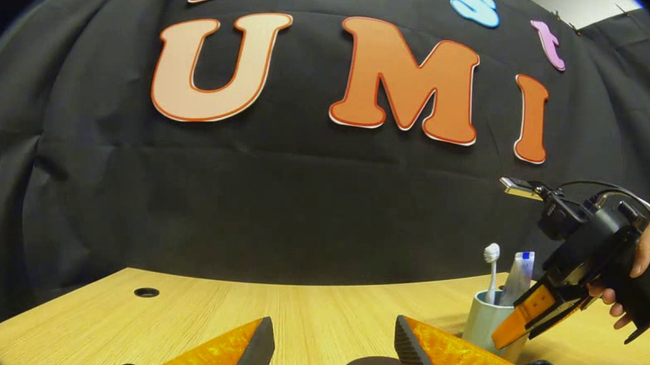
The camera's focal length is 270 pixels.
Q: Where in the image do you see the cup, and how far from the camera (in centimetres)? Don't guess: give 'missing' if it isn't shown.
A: <487, 319>, 24.7 centimeters
